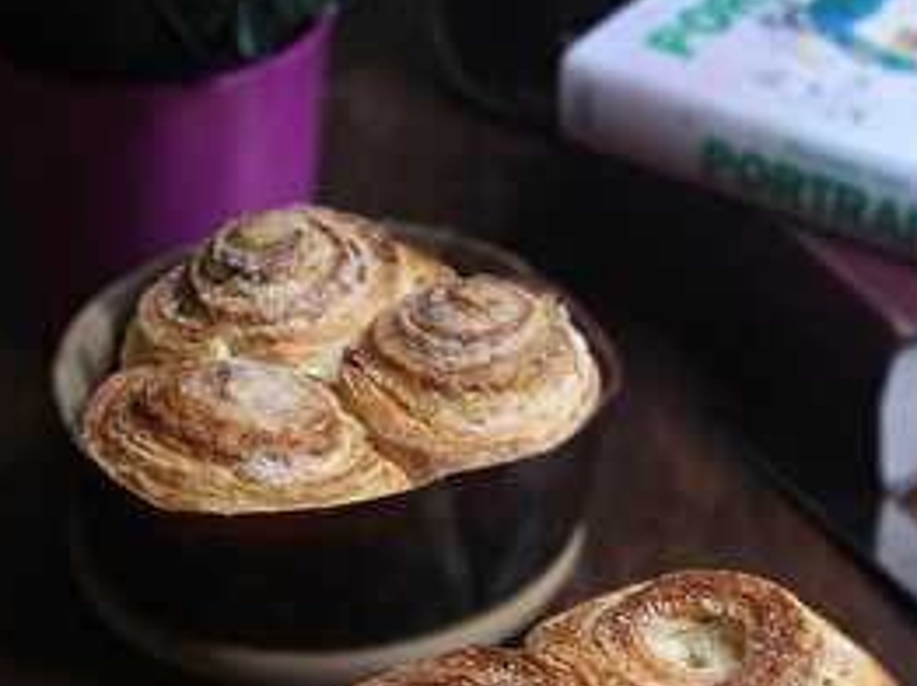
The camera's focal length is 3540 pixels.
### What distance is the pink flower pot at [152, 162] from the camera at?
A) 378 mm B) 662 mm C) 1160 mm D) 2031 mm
C)

